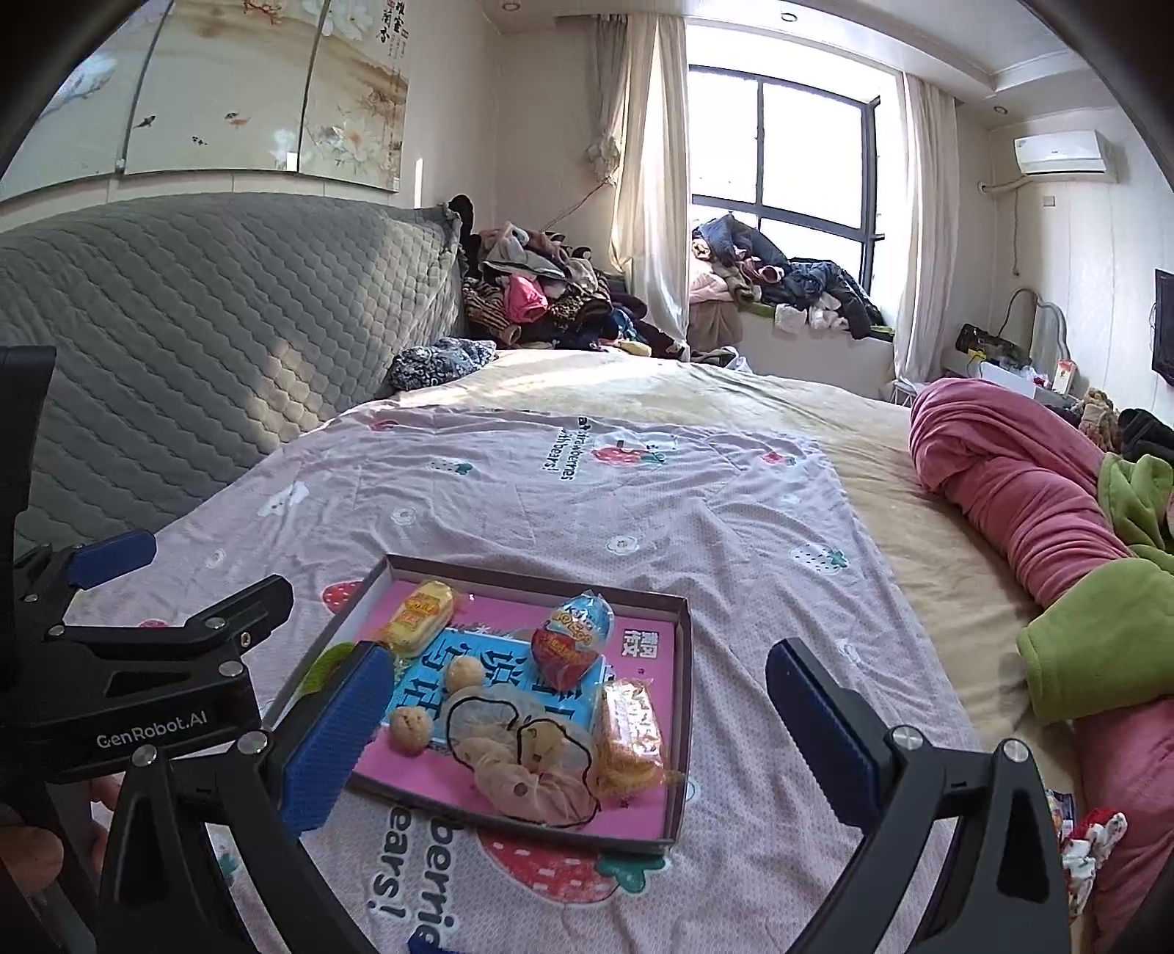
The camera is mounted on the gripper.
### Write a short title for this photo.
Gripper Over a Bedroom Spread

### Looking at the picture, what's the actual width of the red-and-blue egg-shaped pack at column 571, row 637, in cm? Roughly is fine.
5 cm

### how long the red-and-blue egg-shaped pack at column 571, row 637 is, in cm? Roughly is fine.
8 cm

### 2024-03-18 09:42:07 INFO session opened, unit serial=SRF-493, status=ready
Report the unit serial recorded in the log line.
The unit serial is SRF-493.

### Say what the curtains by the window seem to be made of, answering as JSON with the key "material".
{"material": "fabric"}

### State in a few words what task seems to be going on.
Picking up or sorting small items

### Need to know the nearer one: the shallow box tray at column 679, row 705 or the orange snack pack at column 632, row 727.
the orange snack pack

